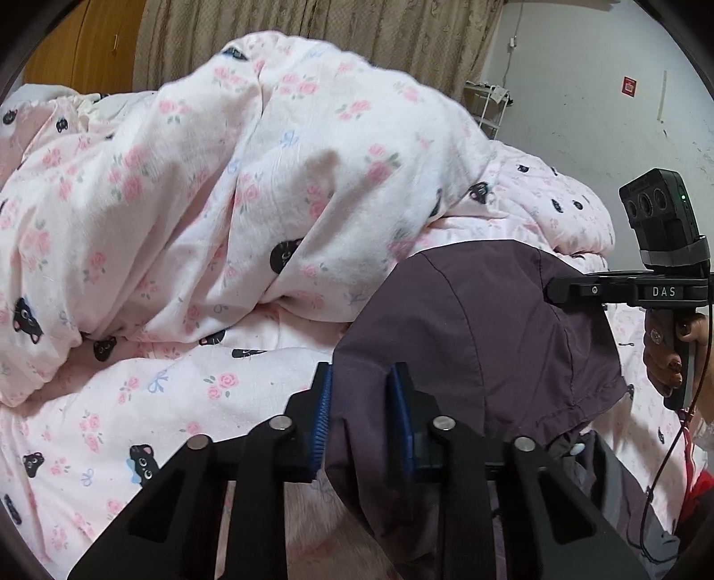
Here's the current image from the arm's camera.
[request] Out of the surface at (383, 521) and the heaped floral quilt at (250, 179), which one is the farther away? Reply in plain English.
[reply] Of the pair the surface at (383, 521) and the heaped floral quilt at (250, 179), the one farther out is the heaped floral quilt at (250, 179).
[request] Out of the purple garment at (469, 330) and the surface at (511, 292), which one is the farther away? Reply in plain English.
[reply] Of the pair the purple garment at (469, 330) and the surface at (511, 292), the one farther out is the surface at (511, 292).
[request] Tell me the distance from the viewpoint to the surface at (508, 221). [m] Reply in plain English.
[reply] The range from the camera to the surface at (508, 221) is 0.26 m.
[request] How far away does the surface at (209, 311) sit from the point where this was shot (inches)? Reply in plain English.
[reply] Measured from the camera, the surface at (209, 311) is 7 in away.
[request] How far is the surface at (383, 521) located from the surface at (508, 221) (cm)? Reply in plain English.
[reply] The real-world distance between the surface at (383, 521) and the surface at (508, 221) is approximately 29 cm.
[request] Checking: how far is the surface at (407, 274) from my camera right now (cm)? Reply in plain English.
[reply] From where the picture was taken, the surface at (407, 274) is about 14 cm away.
